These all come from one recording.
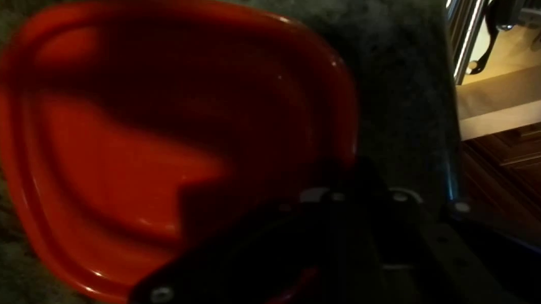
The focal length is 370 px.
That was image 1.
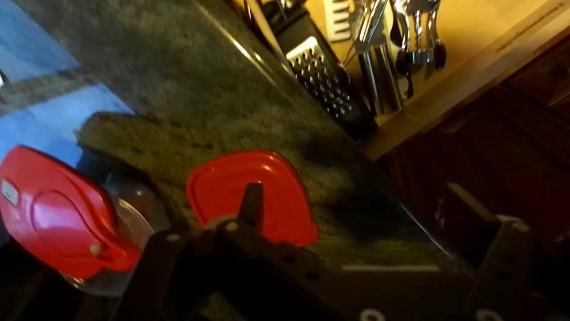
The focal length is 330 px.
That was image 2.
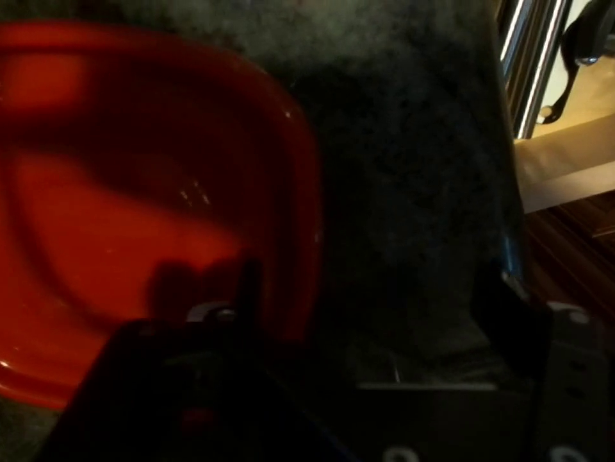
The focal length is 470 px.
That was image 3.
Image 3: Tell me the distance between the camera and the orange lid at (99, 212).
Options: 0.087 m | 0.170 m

0.170 m

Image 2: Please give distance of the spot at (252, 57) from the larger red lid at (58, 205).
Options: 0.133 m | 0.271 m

0.271 m

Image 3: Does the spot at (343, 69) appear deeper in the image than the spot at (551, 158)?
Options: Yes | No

No

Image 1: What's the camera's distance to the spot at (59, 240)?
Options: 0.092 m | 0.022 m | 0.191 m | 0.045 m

0.191 m

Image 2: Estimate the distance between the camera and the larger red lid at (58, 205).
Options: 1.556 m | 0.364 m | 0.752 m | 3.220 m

0.364 m

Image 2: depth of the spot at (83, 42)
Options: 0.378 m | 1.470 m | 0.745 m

0.378 m

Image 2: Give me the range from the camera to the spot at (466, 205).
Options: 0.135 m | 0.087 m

0.135 m

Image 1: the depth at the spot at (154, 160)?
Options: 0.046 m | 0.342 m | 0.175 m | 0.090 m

0.175 m

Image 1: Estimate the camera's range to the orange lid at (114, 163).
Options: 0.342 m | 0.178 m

0.178 m

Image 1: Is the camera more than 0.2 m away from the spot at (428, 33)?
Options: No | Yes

No

